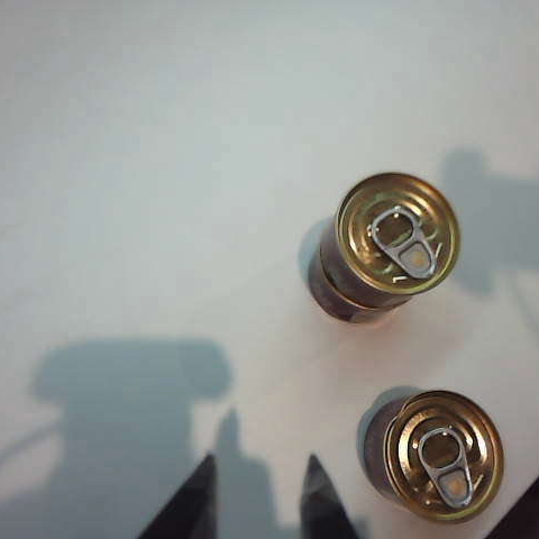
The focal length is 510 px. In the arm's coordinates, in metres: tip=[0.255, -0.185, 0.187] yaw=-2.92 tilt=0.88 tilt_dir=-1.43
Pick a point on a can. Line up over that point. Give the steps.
Can: pixel (432, 444)
Spot straight below the gripper: (255, 471)
Gap right in the image: about 0.076 m
Gap up in the image: about 0.013 m
Image right, in the arm's axes = (cos(yaw), sin(yaw)) = (cos(-2.92), sin(-2.92)) = (-0.976, -0.220)
Image up, in the arm's axes = (-sin(yaw), cos(yaw)) = (0.220, -0.976)
Move = gap right * image right + gap up * image up = 0.076 * (-0.976, -0.220) + 0.013 * (0.220, -0.976) = (-0.071, -0.029) m
Goal = tip + move = (0.255, -0.185) + (-0.071, -0.029) = (0.184, -0.214) m
Distance to move = sqrt((-0.071)^2 + (-0.029)^2) = 0.077 m
Lined up to begin with (within 0.02 m)? 0.077 >= 0.02, so no
